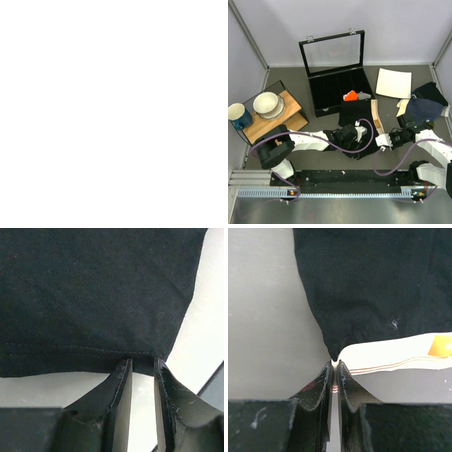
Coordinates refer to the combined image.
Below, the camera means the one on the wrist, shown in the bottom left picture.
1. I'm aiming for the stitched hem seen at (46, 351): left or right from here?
The stitched hem seen at (46, 351)? left.
